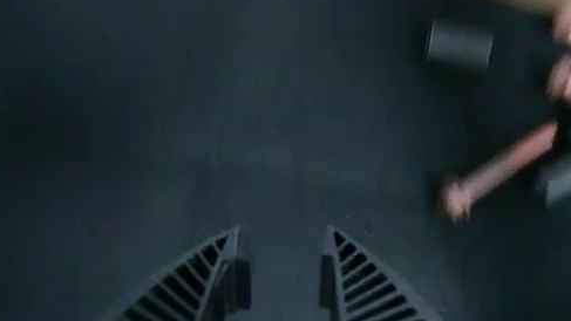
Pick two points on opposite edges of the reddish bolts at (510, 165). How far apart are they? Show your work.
Physical size: about 7.3 cm
Edge pixels: (441, 207), (554, 140)
Size in pixels = sqrt((554 - 441)^2 + (207 - 140)^2) = 131 px
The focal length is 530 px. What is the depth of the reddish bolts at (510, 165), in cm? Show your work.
Distance = focal length * physical size / size in pixels = 530 * 7.3 / 131 = 29.5 cm
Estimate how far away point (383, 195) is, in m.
0.295
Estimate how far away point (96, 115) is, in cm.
31.2
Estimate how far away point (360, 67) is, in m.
0.315
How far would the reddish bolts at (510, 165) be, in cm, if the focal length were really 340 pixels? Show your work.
Distance = focal length * physical size / size in pixels = 340 * 7.3 / 131 = 18.9 cm
